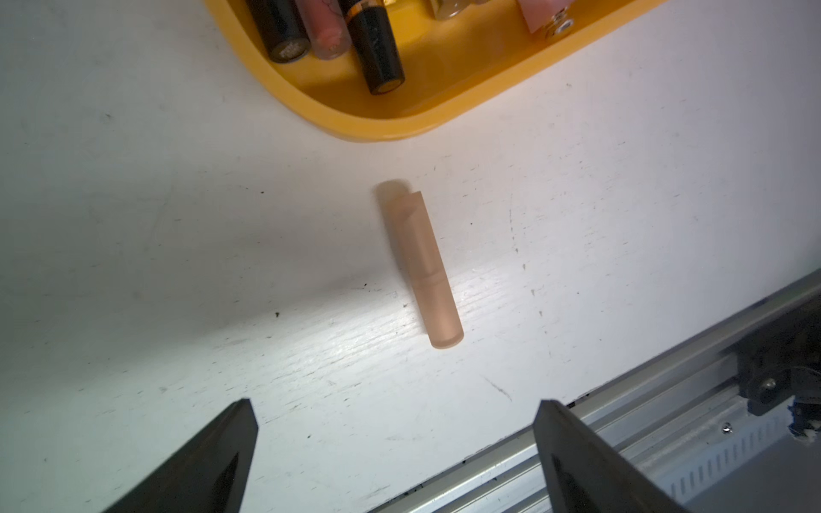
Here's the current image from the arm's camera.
(1) How far do you have to raise or lower the gripper, in its own frame, to point straight at the shallow orange-yellow plastic storage box at (466, 56)? (Unit: millimetres)
Solution: The shallow orange-yellow plastic storage box at (466, 56) is 107 mm up.
(2) Could you tell me how far to the left or right the shallow orange-yellow plastic storage box at (466, 56) is from the fingers? (Unit: millimetres)
Solution: Looks like 34 mm to the right.
(3) Tell me the along-axis distance from the gripper's tips to the shallow orange-yellow plastic storage box at (466, 56). (Unit: millimetres)
Solution: Something like 128 mm.
